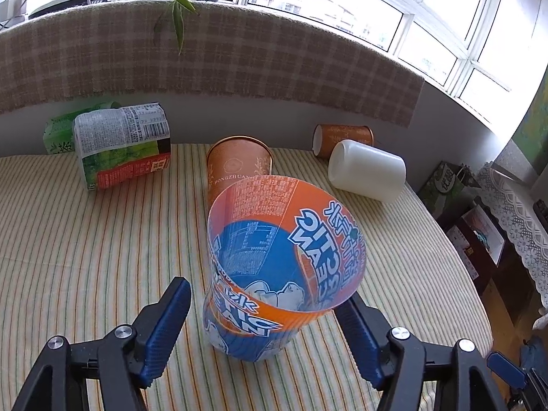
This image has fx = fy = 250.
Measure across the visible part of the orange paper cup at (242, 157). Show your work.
True size ≈ 6.8 cm
Opposite edges: (207, 179), (265, 144)
Size in the image = √((265 - 207)² + (179 - 144)²) = 68 px
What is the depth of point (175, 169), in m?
0.288
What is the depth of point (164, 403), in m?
0.131
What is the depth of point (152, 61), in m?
0.260
